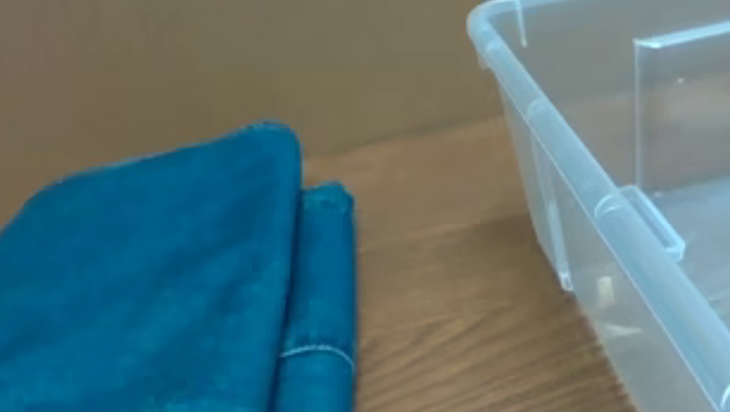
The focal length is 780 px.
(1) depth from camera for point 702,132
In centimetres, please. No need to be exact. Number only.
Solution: 44
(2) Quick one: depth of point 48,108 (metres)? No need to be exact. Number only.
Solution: 0.61
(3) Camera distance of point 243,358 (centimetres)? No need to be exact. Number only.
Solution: 33
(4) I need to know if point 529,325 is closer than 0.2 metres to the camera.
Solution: no
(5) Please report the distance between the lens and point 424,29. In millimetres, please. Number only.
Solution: 592
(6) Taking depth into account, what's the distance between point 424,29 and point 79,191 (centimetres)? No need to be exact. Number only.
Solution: 27
